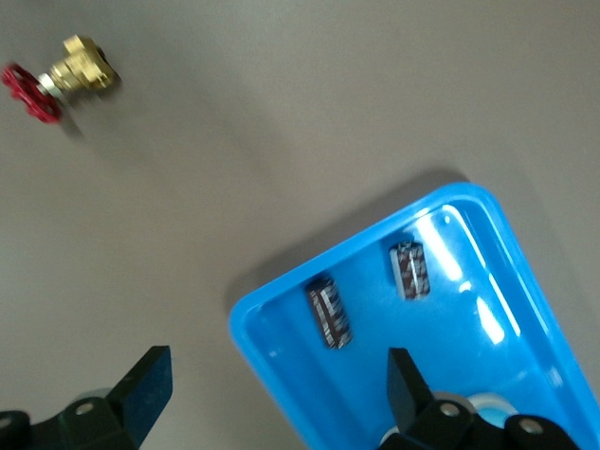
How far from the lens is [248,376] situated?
38.7cm

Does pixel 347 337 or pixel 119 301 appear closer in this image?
pixel 347 337

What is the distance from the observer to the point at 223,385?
392 millimetres

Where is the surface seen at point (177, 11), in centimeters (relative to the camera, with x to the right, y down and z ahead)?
(-10.3, -18.0, 31.0)

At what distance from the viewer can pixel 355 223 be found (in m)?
0.342

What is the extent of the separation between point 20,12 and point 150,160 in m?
0.161

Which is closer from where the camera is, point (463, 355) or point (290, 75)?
point (290, 75)

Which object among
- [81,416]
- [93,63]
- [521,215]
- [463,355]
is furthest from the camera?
[463,355]

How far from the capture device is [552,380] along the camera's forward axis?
0.354 metres

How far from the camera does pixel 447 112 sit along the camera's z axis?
31.4 cm

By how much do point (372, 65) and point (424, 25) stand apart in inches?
2.03

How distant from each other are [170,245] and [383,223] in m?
0.204

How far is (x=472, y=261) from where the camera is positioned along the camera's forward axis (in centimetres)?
34.1

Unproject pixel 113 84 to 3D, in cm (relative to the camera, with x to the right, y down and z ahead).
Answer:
(-16.6, -12.5, 32.6)

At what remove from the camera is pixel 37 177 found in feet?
1.150

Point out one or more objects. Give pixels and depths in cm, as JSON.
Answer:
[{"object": "capacitors", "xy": [329, 313], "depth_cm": 33.0}]

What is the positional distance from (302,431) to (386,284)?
170 mm

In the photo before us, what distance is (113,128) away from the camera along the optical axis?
335mm
